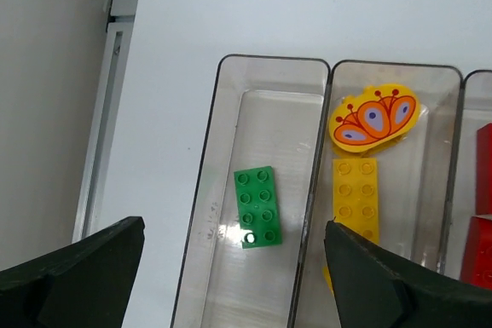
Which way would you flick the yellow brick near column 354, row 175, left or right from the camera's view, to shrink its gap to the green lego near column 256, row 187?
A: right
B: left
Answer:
B
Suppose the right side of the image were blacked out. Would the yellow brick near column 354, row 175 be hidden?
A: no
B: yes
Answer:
B
